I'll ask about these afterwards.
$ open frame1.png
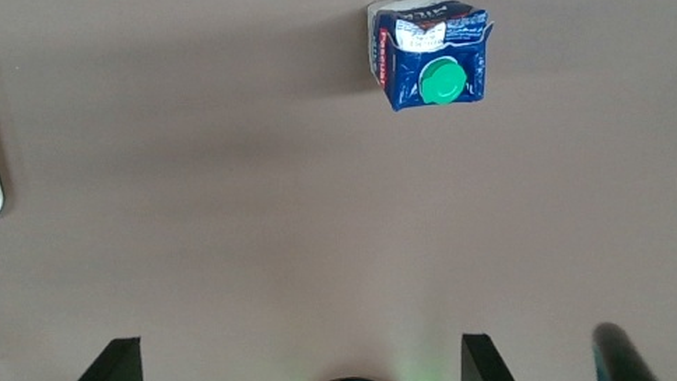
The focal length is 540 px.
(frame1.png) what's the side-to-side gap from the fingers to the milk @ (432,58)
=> right by 3.1 inches
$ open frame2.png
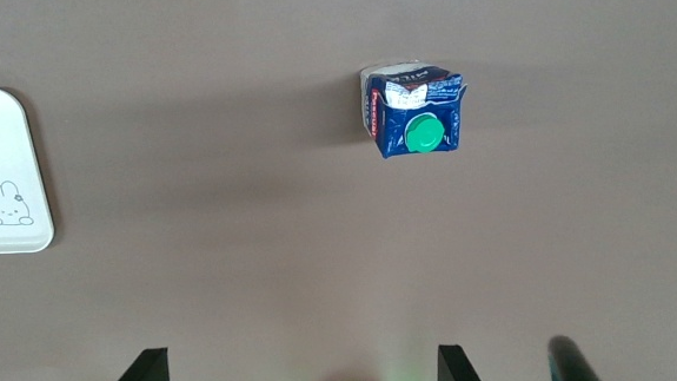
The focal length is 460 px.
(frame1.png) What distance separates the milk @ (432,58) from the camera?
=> 14.7 inches
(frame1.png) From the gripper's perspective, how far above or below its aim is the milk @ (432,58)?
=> up by 3.8 inches
